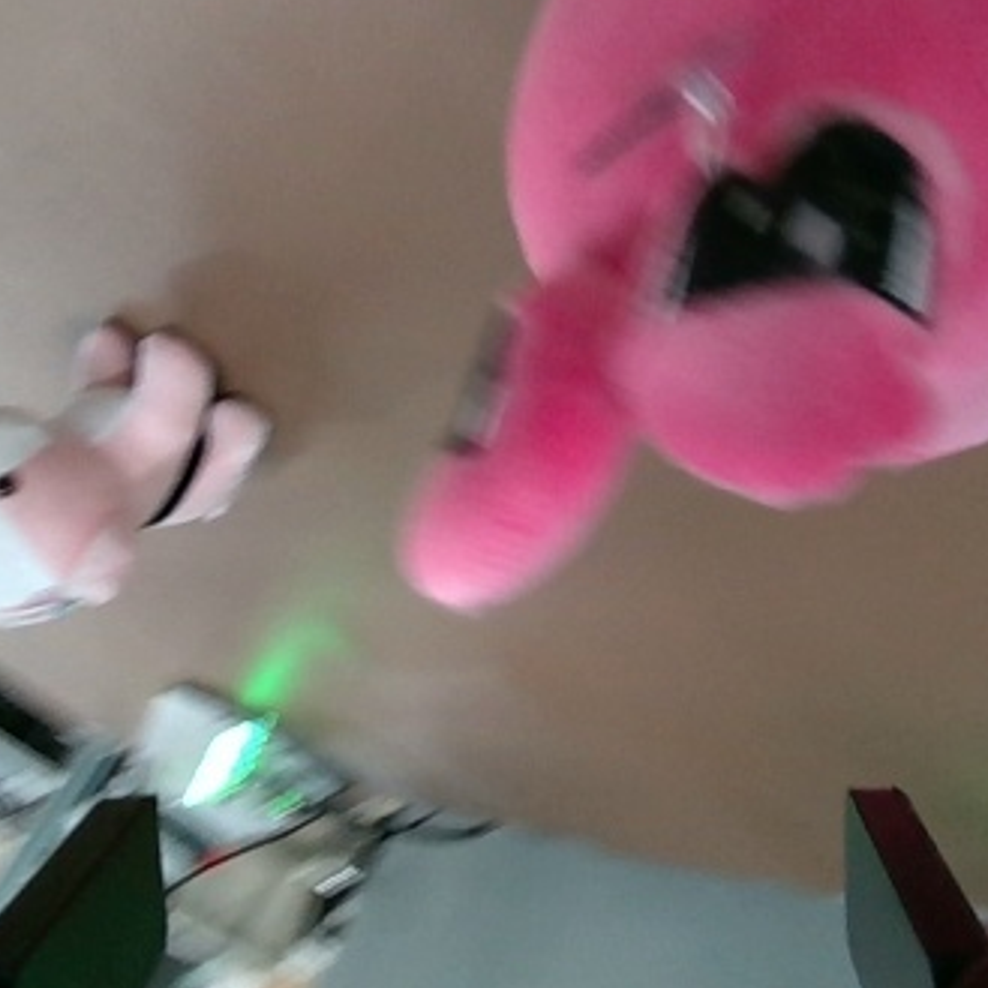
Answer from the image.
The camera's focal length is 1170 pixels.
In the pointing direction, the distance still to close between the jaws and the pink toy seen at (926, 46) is 4.2cm.
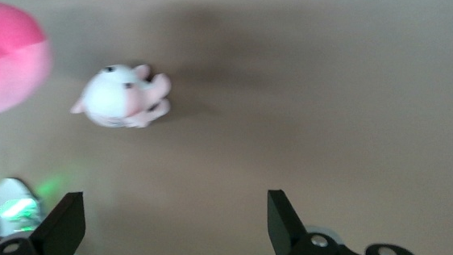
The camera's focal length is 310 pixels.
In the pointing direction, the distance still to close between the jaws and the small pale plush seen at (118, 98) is 37.5cm.
